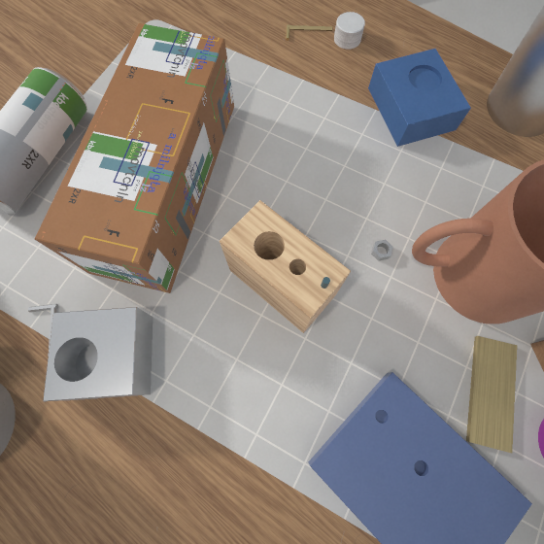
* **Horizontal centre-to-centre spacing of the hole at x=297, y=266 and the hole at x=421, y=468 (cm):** 16.3
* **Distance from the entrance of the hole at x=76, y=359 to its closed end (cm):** 3.0
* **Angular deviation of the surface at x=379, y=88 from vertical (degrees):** 0
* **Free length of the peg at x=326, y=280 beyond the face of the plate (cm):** 1.2
